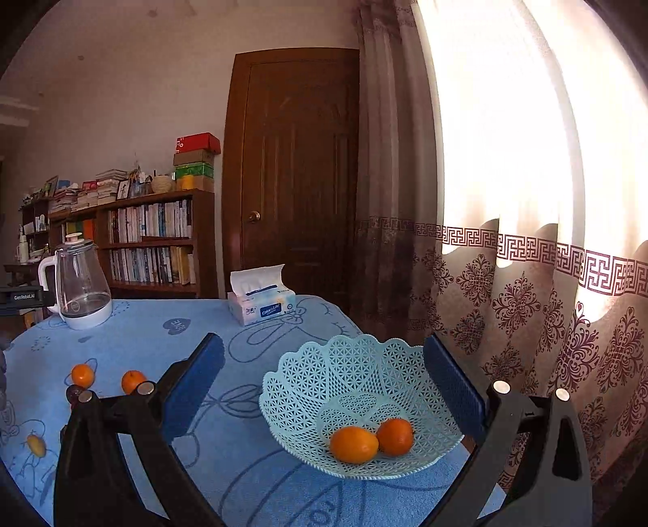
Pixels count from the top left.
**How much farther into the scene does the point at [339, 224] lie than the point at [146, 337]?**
That's about 105.3cm.

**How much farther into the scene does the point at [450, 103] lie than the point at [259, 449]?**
That's about 38.4cm.

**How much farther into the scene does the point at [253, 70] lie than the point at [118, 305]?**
That's about 73.7cm.

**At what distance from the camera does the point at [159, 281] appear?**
Somewhere near 128.0cm.

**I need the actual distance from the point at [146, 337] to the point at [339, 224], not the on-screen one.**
Around 120.2cm, point to point.

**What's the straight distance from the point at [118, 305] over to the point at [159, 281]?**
About 91.9cm apart.

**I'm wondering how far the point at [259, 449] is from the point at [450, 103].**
91.6cm

